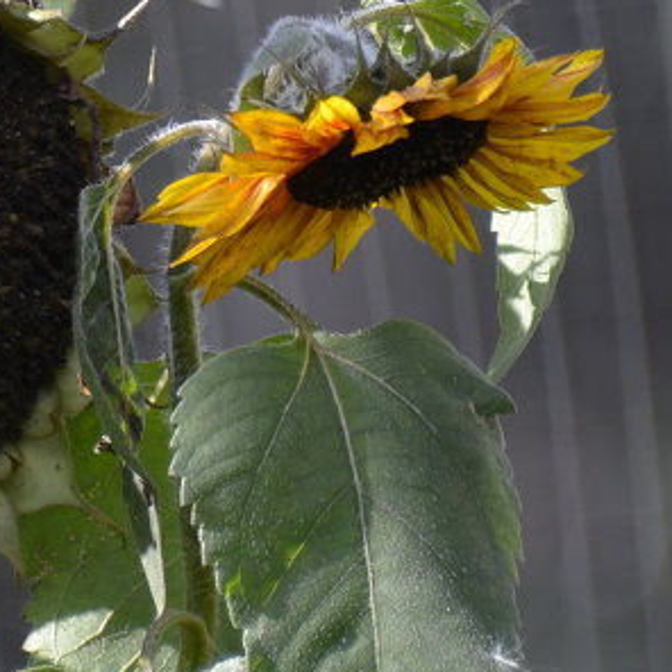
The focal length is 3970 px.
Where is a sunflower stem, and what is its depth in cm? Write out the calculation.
Position in the image: (191, 541)
Opposite edges: (178, 228), (200, 668)
Size in the image = √((200 - 178)² + (668 - 228)²) = 441 px
Physical size ≈ 9.3 cm
Depth = focal length × physical size / size in the image = 3970 × 9.3 / 441 = 83.7 cm
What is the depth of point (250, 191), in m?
0.835
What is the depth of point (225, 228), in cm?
83.6
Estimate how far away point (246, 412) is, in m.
0.811
